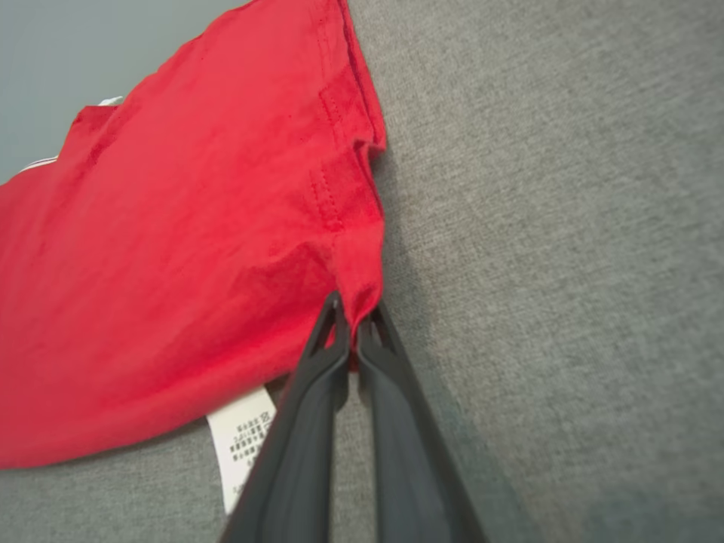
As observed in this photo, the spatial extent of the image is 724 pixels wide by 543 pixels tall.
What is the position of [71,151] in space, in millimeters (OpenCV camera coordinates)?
(-227, -94, 271)

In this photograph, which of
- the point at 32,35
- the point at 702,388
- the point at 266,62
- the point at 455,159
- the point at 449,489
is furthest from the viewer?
the point at 32,35

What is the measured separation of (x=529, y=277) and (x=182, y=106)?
22.2cm

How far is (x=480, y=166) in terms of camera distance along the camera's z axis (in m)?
0.12

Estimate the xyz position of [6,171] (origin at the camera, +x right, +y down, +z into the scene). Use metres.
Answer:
(-0.623, -0.176, 0.593)

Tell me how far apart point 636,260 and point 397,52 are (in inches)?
4.80

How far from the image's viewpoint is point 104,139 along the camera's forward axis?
0.25 m

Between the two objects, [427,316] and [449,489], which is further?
[427,316]

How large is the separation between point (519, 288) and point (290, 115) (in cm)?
11.7

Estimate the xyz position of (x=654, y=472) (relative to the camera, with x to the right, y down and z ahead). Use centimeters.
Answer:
(5.8, 4.0, 7.5)

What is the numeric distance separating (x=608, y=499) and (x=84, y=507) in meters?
0.17

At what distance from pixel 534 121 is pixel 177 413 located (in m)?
0.15

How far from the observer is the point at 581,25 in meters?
0.12

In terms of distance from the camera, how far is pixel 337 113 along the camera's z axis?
0.15 metres

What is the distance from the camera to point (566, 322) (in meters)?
0.09

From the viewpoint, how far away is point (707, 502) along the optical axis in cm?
7.0

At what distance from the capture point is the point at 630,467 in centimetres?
7.6

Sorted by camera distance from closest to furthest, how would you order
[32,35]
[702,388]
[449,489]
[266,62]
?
[449,489]
[702,388]
[266,62]
[32,35]

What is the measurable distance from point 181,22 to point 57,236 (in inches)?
14.36

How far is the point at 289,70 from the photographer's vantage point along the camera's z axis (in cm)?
17.7

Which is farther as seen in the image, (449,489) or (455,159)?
(455,159)

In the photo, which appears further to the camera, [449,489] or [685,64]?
[685,64]

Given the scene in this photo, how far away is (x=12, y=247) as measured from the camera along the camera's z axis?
0.24 meters
